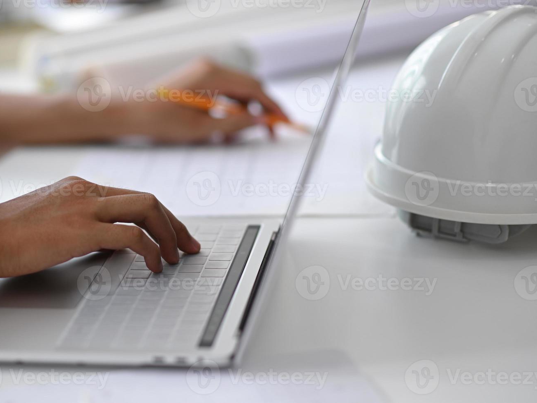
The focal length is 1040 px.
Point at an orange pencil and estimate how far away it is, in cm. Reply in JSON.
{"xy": [230, 110], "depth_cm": 96.1}
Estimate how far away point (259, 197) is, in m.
0.821
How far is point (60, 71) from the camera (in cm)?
105.3
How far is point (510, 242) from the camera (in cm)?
71.9
